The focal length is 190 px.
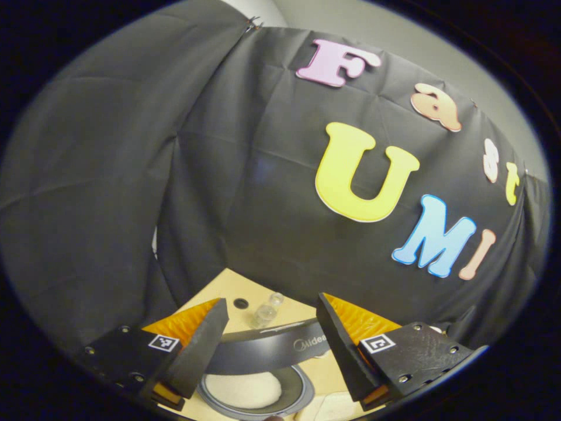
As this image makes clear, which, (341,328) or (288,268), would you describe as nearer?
(341,328)

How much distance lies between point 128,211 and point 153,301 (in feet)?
2.28

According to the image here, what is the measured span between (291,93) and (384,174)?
0.48m

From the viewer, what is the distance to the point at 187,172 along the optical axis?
27.13 inches

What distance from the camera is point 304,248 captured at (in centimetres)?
70.4

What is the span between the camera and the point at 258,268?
77.3cm

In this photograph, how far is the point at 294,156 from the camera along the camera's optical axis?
2.073ft

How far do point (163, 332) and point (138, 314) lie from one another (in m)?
1.11

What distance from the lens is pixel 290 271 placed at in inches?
29.27

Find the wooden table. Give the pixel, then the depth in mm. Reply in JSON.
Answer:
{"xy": [225, 287], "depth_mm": 682}

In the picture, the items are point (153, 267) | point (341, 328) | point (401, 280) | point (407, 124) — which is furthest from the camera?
point (153, 267)

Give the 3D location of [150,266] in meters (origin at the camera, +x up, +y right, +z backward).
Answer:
(-0.341, -0.698, -0.784)

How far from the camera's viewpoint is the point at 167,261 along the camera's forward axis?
862 mm

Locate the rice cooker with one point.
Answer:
(263, 374)

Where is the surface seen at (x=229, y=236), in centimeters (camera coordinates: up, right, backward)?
(-12.5, -21.7, -76.5)

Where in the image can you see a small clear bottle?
(265, 313)

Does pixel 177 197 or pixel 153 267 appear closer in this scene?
pixel 177 197

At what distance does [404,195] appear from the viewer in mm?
576

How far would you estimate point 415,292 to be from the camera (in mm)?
632

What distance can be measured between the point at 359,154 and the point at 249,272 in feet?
2.31
